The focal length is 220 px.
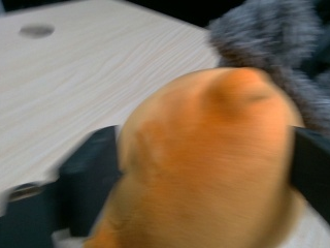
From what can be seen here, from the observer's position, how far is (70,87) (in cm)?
28.8

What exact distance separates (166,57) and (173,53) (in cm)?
2.2

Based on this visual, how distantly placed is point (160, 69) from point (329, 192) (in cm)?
30.2

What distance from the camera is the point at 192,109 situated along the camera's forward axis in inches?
3.34

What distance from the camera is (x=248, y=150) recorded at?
0.076 meters

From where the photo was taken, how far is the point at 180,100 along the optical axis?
8.9 cm

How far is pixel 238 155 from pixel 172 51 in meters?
0.346

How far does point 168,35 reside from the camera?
43.8 centimetres

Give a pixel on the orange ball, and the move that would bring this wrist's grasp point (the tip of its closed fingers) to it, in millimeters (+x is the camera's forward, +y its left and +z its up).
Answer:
[206, 155], offset (-35, 4, -3)

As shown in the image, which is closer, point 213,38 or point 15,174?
point 213,38

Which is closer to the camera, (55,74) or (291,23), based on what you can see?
(291,23)

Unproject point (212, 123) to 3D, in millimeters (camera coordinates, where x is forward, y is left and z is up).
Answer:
(80, -18, 0)

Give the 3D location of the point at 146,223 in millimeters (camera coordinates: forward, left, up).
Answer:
(76, 6, -34)

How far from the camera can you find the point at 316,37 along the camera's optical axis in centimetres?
11.1

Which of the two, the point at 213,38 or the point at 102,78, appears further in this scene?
the point at 102,78

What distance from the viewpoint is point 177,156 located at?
0.079 metres

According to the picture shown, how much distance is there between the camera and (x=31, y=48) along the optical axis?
0.346 m

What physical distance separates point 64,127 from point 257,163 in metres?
0.211
